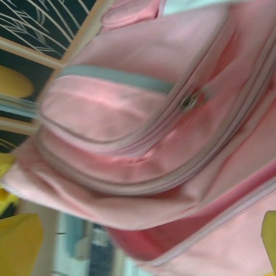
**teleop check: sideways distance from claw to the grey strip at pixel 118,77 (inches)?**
0.9in to the left.

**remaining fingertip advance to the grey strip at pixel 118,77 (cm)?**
10.7cm.

